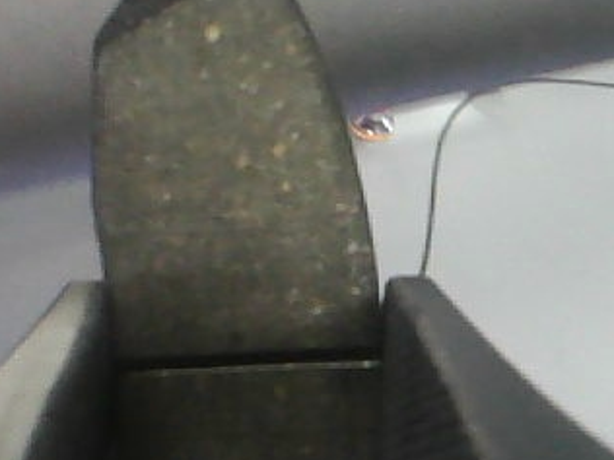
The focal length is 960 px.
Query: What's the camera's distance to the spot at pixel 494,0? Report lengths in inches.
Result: Its depth is about 24.0 in.
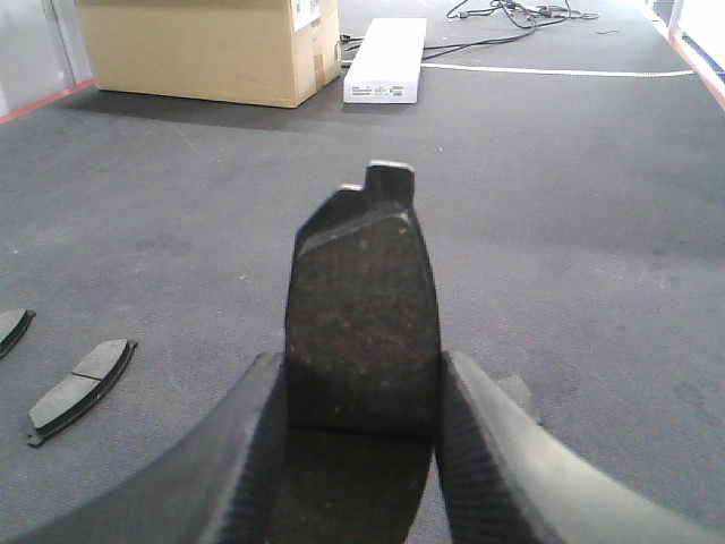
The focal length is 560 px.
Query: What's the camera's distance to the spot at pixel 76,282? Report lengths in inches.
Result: Its depth is about 23.6 in.
